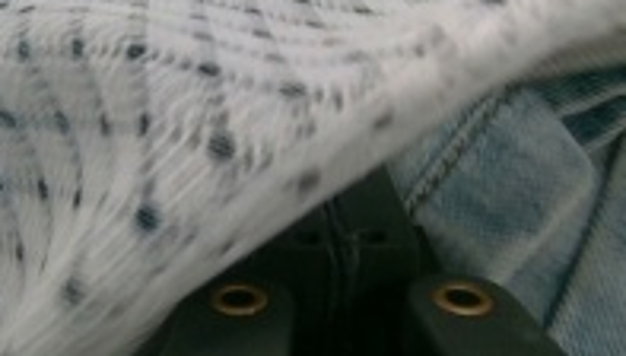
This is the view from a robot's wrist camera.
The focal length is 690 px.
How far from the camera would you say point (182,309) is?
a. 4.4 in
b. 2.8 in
b. 2.8 in
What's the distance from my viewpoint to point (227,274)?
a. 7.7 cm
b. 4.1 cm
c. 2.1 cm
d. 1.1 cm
a. 7.7 cm
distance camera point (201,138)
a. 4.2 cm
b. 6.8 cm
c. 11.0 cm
b. 6.8 cm
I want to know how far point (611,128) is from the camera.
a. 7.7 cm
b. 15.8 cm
b. 15.8 cm
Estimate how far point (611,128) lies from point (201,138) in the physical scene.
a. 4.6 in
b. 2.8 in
a. 4.6 in
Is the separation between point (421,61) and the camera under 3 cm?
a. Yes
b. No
b. No
